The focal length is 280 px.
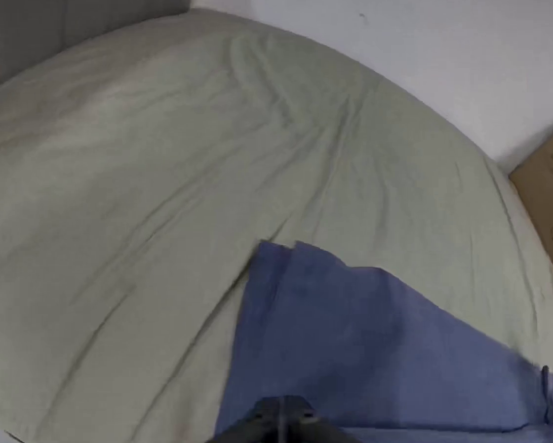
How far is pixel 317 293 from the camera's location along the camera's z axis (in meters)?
0.223

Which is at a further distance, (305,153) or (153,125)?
(305,153)

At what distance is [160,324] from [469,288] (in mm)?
381

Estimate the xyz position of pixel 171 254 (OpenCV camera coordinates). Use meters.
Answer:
(-0.081, 0.023, 0.204)

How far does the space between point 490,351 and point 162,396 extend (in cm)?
36.0

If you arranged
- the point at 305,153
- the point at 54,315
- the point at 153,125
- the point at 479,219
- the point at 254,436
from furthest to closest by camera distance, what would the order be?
the point at 479,219 > the point at 305,153 > the point at 153,125 > the point at 54,315 > the point at 254,436

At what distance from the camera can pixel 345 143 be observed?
43.1cm

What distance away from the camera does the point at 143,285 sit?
0.592ft

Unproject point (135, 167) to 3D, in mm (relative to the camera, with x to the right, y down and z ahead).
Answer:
(-137, -58, 254)

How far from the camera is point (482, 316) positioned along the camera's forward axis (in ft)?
0.977

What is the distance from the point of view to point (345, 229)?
0.293 meters

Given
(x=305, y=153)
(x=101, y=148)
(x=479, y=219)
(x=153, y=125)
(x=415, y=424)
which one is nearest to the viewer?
(x=415, y=424)

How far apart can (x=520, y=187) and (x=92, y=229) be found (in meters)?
1.470

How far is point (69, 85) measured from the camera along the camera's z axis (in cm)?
33.1

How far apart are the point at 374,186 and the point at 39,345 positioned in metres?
0.402

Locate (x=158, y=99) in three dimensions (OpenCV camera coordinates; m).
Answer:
(-0.159, -0.175, 0.351)

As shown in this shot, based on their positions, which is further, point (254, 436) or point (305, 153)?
point (305, 153)

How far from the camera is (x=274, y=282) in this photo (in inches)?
8.55

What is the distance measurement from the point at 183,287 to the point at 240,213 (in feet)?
0.296

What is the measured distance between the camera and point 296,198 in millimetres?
297

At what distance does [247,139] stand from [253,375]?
268 mm

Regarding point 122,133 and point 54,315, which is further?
point 122,133

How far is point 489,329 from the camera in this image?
0.945 feet
